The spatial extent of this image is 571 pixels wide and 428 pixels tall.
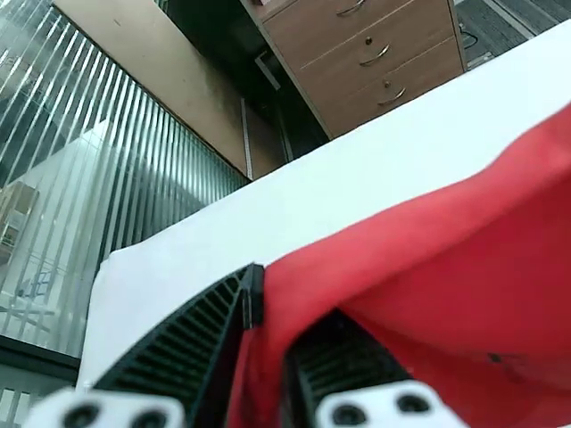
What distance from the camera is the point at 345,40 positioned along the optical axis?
1235 mm

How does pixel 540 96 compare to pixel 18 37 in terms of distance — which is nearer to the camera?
pixel 540 96

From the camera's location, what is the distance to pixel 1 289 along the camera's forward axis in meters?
0.715

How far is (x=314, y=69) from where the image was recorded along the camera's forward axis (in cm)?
129.7

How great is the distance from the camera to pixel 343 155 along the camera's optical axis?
577 millimetres

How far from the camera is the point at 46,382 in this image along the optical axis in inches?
25.11

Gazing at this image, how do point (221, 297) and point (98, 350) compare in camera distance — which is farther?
point (98, 350)

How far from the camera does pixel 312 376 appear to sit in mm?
86

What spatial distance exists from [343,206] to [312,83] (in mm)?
912

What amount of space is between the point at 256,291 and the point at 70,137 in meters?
1.009

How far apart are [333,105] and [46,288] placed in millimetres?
1025

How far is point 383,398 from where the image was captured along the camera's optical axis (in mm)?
76

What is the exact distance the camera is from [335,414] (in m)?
0.074

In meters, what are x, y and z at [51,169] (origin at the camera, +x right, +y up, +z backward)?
(-0.514, 0.099, -0.890)

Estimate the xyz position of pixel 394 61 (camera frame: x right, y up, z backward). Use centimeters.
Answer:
(35.0, 49.2, -129.3)

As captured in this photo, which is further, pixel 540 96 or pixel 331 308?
pixel 540 96

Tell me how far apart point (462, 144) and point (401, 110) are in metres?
0.116

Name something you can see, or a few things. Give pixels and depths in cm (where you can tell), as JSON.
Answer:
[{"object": "red shirt", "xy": [446, 268]}, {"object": "wooden drawer cabinet", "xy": [375, 53], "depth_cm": 127.2}]
